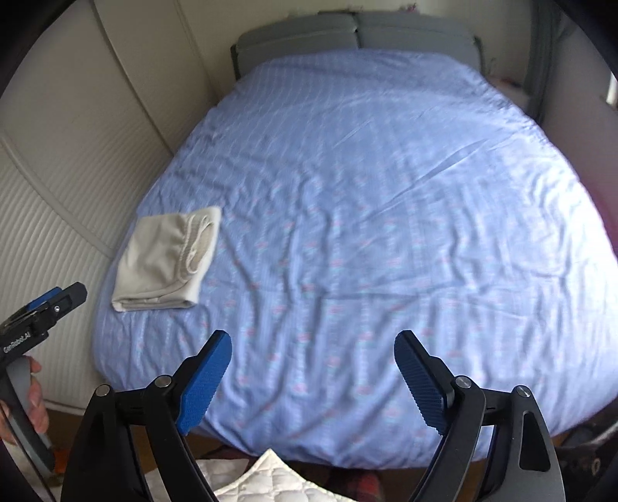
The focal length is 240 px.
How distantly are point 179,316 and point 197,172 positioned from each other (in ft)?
1.638

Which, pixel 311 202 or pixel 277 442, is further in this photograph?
pixel 311 202

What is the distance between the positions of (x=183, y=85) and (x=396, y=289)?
2.074 metres

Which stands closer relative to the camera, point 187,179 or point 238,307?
point 238,307

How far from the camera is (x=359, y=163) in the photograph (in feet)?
1.810

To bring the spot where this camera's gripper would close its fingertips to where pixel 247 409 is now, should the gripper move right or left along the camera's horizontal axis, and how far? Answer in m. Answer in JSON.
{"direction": "left", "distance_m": 0.113}

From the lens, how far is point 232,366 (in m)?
0.387

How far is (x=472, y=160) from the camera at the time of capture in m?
0.504

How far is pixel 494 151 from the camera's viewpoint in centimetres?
51.3

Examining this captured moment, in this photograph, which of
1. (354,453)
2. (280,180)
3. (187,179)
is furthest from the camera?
(187,179)

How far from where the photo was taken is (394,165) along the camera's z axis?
20.90 inches

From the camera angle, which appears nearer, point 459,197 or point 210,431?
point 210,431

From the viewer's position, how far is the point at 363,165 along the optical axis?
546 mm

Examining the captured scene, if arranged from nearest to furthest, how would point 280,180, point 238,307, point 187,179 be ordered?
1. point 238,307
2. point 280,180
3. point 187,179

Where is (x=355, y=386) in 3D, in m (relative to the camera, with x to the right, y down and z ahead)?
(0.070, 0.193, 0.332)

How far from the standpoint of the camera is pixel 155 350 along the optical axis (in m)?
0.427

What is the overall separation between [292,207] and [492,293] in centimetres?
45.5

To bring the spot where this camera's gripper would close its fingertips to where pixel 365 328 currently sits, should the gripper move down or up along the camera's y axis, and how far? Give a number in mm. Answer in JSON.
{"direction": "down", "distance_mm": 68}

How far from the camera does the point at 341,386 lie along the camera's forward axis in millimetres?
338

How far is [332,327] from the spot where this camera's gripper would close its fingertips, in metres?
0.266

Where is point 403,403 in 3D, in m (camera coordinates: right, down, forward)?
(0.144, 0.218, 0.304)

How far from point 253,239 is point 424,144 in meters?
0.531

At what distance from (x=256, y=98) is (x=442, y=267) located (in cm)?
110.4

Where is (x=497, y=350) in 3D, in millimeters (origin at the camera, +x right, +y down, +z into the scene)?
(323, 150, 297)

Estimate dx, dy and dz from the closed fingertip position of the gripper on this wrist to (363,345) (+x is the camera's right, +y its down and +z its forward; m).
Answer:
(0.083, 0.095, 0.229)

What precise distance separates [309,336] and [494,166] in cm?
66.7

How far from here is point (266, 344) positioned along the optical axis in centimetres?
39.4
